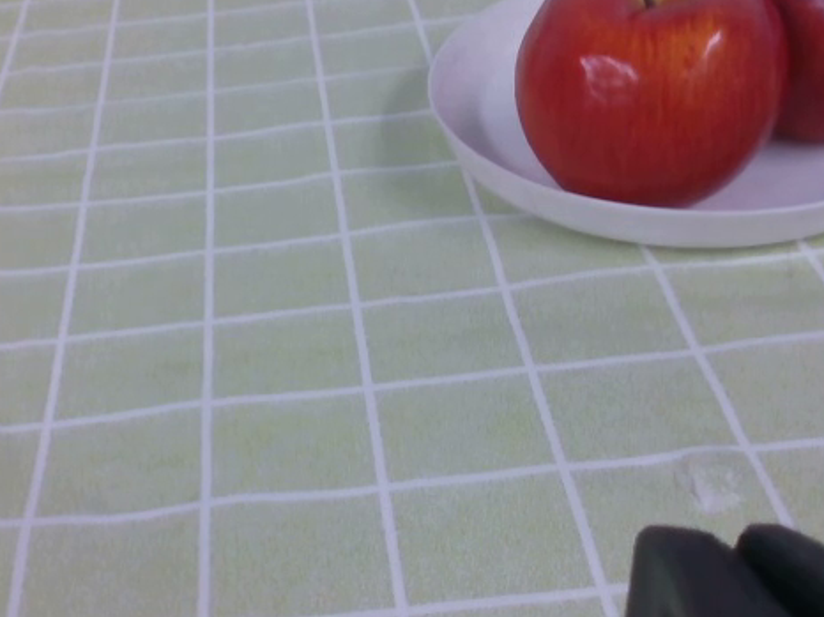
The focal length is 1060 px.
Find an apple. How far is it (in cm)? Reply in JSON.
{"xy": [653, 55], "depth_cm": 30.8}
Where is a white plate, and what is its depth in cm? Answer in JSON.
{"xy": [798, 190], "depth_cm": 35.9}
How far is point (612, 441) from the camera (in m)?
0.290
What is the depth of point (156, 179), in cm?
41.8
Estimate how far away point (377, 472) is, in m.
0.292
